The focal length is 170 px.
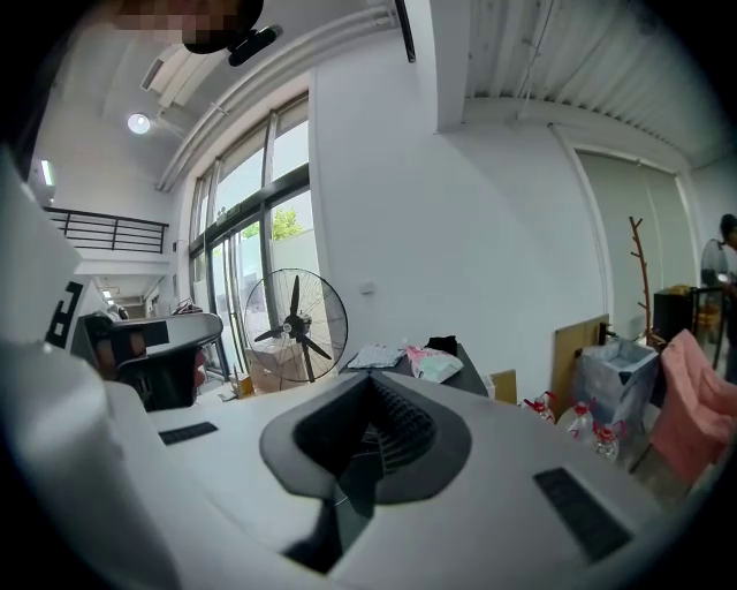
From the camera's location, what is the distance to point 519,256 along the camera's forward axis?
1.060 metres

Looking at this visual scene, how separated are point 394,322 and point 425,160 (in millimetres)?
1362

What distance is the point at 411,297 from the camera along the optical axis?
132.1 centimetres

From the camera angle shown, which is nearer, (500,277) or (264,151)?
(500,277)

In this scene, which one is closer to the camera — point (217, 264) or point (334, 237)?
point (334, 237)

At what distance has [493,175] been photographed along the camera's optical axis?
1.059 meters

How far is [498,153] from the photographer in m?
1.018

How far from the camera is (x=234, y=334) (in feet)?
8.273

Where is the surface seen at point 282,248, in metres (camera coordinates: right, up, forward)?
(-1.138, 0.568, 2.127)

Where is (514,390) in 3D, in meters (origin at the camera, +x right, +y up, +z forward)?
(1.076, -0.732, 0.965)

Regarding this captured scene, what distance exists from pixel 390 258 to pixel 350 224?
46.6 centimetres

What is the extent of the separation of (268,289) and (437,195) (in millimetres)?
1522

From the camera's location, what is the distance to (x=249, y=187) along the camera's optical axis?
92.92 inches

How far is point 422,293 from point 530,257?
905 millimetres

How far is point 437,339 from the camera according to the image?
1.026 meters

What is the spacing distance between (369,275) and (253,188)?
8.609 ft

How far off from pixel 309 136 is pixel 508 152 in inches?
78.91

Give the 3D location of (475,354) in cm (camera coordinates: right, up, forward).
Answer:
(82.8, -49.2, 119.6)

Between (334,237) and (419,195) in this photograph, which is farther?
(334,237)

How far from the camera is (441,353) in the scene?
68.5 cm

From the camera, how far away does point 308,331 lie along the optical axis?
4.151ft

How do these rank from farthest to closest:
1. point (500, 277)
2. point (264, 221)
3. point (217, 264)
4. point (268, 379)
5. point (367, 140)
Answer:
point (217, 264), point (264, 221), point (268, 379), point (367, 140), point (500, 277)

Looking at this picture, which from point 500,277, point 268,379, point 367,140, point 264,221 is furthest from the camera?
point 264,221
